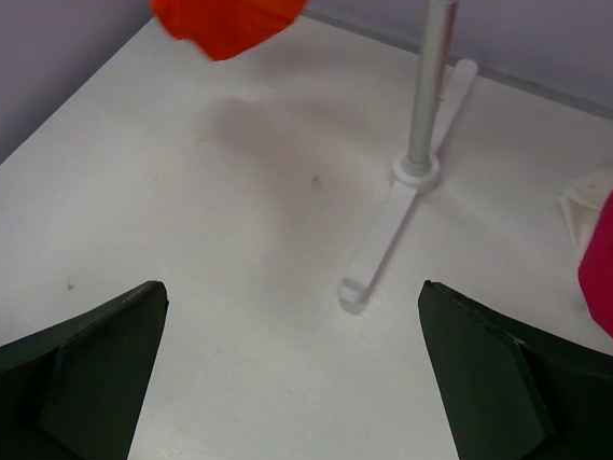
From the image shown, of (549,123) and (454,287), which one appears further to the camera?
(549,123)

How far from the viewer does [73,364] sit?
0.086 meters

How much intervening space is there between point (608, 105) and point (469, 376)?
23.40 inches

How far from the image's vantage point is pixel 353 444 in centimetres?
42.0

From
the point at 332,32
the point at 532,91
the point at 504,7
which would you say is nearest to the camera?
the point at 504,7

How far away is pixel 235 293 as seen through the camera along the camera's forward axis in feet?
1.675

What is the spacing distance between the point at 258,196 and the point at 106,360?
474 millimetres

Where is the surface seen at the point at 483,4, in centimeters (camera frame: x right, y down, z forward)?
(22.6, -28.8, 54.7)

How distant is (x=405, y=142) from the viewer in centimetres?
56.9

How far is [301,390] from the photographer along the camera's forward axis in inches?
17.70

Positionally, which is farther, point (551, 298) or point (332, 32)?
point (332, 32)

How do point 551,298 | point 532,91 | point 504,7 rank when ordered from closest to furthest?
point 551,298 → point 504,7 → point 532,91

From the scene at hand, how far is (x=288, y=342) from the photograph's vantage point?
47.5 centimetres

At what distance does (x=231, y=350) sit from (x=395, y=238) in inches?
9.10

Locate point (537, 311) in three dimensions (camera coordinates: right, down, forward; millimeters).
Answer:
(241, 86, 450)

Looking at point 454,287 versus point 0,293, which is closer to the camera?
point 454,287

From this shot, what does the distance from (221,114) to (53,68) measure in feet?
1.085

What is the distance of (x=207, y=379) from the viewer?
0.470 metres

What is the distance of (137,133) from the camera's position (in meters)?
0.657

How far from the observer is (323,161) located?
0.577 m

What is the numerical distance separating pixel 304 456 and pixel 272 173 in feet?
1.132

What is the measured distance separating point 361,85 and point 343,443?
0.473 meters

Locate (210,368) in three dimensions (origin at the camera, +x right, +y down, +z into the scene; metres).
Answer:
(-0.109, 0.157, 0.475)
